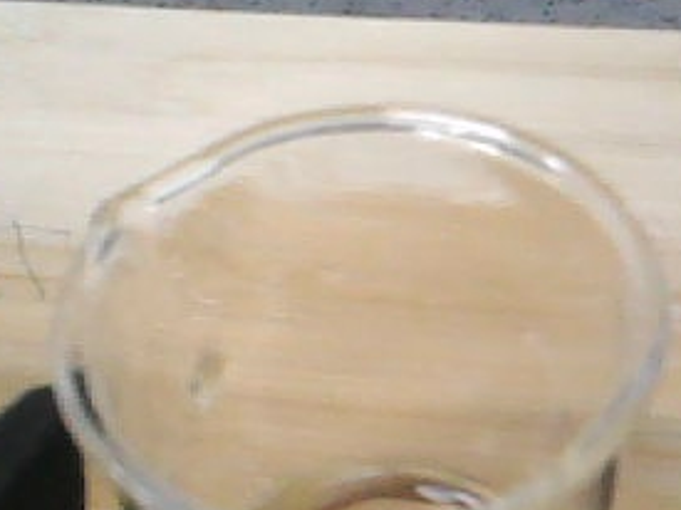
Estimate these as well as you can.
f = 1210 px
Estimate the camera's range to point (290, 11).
27.8 cm
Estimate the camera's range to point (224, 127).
21.7 cm
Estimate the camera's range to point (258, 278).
14.1 cm
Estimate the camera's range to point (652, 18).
26.6 cm
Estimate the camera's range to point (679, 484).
15.4 cm
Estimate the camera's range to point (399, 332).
16.8 cm
